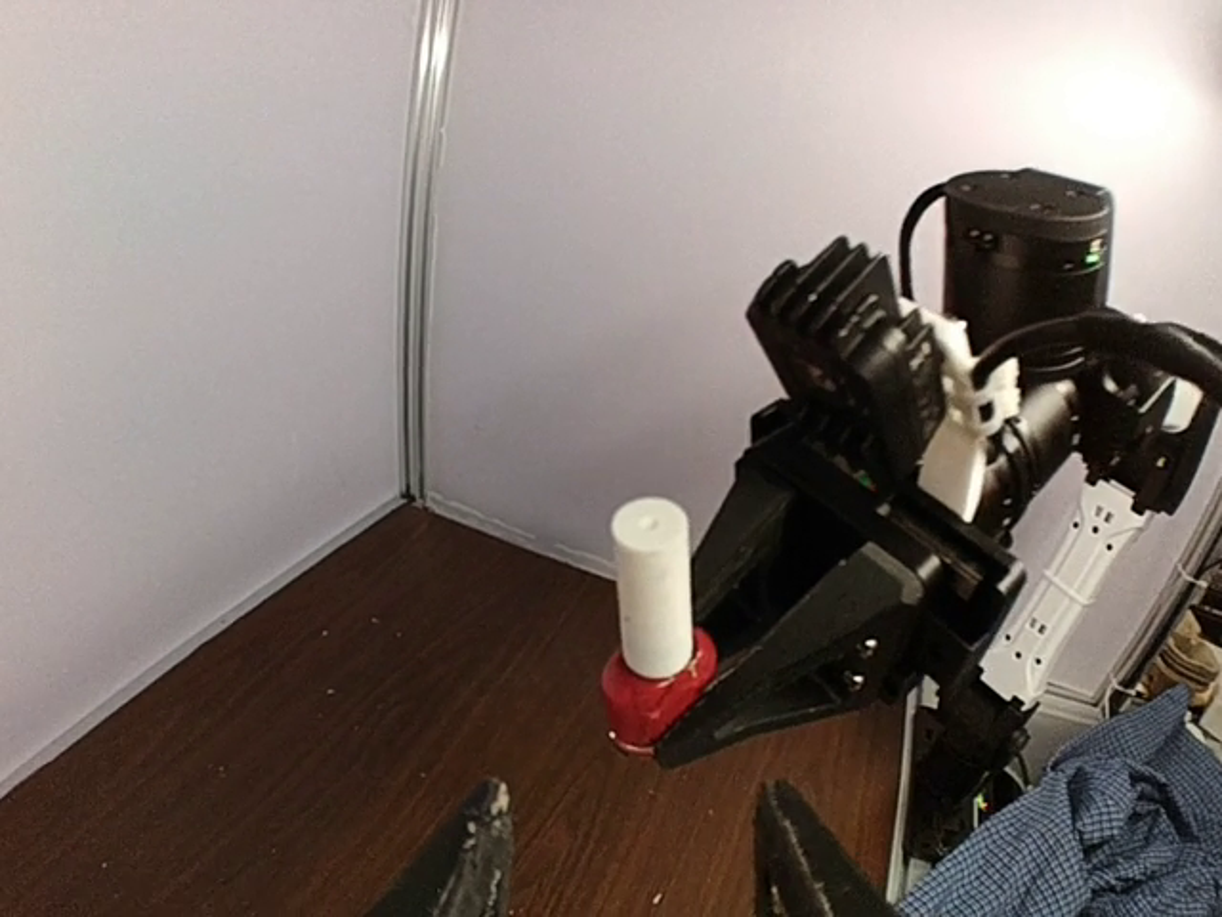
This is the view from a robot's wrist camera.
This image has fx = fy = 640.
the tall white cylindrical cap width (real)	1.5cm.
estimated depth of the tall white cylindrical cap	12.5cm.
